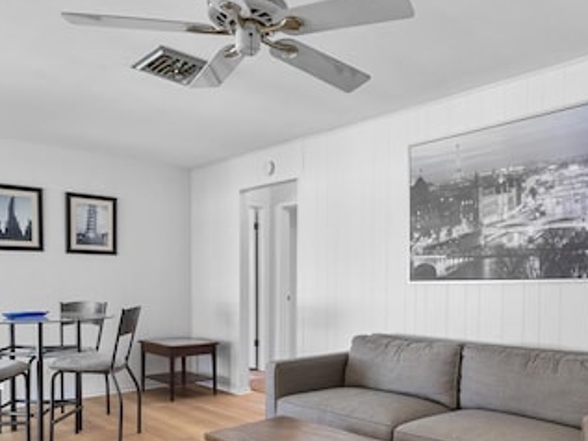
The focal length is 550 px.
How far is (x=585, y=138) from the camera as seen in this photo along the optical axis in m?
2.74

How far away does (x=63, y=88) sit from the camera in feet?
11.7

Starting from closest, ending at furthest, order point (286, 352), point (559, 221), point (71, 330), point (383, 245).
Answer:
point (559, 221)
point (383, 245)
point (71, 330)
point (286, 352)

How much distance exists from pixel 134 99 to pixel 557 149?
103 inches

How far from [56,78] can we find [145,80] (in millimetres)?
500

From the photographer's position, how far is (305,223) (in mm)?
4520

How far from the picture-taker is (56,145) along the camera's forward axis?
502 cm

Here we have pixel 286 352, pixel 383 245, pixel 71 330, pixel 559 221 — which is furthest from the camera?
pixel 286 352

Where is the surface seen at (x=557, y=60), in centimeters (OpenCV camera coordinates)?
(138, -83, 283)

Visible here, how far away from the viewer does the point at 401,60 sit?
294cm

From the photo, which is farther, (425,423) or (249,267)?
(249,267)

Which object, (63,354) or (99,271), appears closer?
(63,354)

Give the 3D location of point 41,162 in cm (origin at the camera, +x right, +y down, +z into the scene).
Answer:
(-214, -48, 497)

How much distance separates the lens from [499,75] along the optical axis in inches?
121

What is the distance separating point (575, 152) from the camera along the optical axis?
2.77 meters

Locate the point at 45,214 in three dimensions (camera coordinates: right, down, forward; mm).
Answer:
(-2124, -35, 4961)

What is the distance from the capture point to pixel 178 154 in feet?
17.4

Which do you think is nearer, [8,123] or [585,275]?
[585,275]

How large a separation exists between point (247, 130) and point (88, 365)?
2.07 m

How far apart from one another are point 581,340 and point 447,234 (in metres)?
1.01

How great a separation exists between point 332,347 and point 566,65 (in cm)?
250

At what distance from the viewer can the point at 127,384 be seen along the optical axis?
5.30 meters

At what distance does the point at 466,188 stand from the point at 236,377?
299cm
